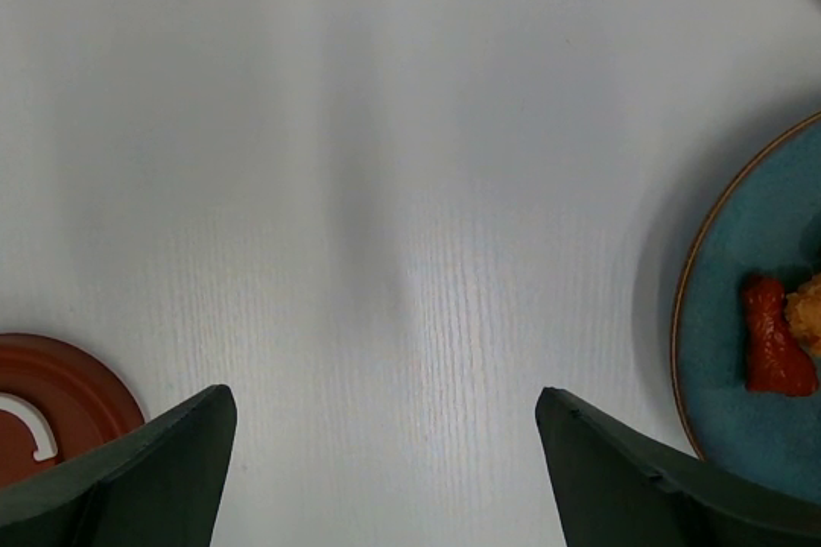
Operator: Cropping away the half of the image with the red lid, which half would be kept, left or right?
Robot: Right.
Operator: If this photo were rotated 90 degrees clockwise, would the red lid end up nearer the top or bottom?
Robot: Top.
